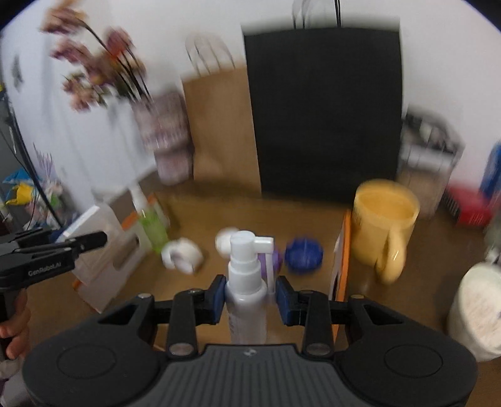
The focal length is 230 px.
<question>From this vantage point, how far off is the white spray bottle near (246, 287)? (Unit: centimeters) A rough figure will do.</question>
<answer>~12 cm</answer>
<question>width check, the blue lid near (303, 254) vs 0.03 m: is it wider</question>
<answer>yes</answer>
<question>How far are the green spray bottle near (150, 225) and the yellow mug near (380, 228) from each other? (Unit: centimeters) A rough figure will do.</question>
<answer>~33 cm</answer>
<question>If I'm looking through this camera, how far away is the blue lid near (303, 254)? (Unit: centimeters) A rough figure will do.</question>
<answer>~31 cm</answer>
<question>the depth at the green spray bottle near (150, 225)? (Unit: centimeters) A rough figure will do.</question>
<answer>~35 cm</answer>
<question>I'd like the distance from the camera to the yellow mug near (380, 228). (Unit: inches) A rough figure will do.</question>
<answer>~10 in</answer>
